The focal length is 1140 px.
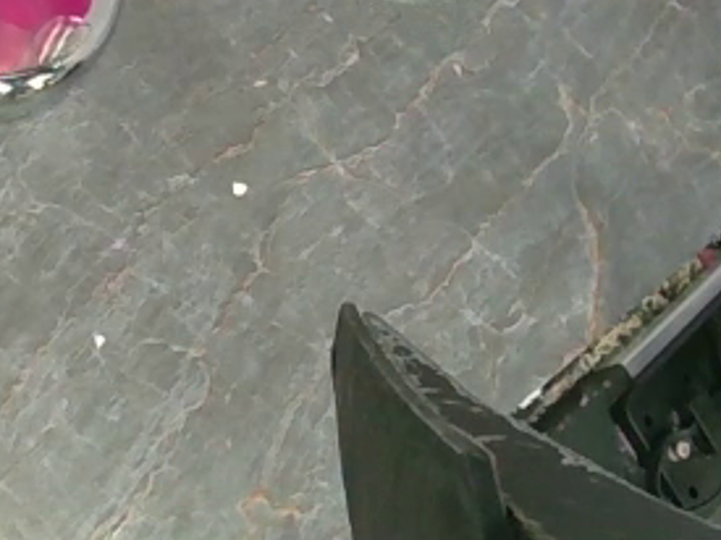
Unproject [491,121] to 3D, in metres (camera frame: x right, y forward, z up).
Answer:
(0.064, 0.595, 0.076)

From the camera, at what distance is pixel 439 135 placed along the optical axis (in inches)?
22.45

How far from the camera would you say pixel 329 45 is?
54.5cm

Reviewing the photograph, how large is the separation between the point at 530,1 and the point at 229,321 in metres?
0.284

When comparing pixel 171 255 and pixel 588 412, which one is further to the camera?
pixel 588 412

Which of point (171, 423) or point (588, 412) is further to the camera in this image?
point (588, 412)

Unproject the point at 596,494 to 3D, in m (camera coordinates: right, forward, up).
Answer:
(0.018, 0.094, -0.017)

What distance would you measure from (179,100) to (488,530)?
0.419 m

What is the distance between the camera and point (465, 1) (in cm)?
61.2

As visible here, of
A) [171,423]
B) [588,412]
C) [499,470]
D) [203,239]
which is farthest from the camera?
[588,412]

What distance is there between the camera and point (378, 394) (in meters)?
0.121

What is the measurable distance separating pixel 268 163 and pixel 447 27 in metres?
0.148

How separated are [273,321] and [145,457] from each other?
0.085 meters

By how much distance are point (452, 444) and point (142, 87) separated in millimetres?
397

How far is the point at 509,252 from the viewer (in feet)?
1.889

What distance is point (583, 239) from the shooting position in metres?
0.609

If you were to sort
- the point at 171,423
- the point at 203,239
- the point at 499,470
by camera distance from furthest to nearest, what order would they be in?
the point at 203,239
the point at 171,423
the point at 499,470

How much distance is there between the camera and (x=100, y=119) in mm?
459

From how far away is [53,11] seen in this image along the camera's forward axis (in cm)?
43.5

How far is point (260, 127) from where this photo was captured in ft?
1.662

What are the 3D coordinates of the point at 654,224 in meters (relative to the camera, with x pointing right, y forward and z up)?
(0.154, 0.645, 0.026)

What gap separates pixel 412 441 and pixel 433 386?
16 millimetres
